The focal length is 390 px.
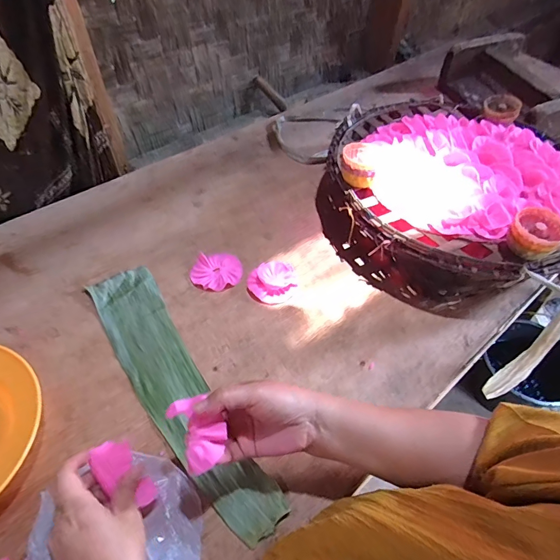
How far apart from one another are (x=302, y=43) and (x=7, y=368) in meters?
0.991

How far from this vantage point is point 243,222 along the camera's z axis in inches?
26.16

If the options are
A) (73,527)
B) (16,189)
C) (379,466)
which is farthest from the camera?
(16,189)

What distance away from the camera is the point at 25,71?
1.884ft

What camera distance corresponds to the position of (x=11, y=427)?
433mm

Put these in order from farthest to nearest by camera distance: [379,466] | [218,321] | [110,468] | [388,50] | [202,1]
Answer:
1. [388,50]
2. [202,1]
3. [218,321]
4. [110,468]
5. [379,466]

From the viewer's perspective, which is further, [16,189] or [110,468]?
[16,189]

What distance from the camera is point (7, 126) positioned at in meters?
0.599

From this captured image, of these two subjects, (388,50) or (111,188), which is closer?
(111,188)

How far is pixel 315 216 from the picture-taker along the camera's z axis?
66.6 cm

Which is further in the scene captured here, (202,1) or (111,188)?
(202,1)

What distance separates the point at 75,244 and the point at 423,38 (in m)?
1.266

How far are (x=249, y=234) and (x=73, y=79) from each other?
341mm

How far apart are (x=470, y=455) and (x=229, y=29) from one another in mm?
936

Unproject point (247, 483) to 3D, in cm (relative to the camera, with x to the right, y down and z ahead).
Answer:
(-3.3, 21.4, 40.0)

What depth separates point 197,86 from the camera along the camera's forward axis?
0.919 metres

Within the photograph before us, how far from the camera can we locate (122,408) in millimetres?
453

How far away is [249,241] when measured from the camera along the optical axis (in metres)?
0.641

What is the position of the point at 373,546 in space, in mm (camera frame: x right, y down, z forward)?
(64, 182, 253)

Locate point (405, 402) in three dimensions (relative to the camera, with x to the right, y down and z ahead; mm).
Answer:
(156, 152, 464)

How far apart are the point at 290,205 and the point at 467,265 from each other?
320 millimetres

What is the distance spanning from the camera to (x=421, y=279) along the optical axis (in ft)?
1.811

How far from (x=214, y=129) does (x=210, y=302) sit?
1.957 feet
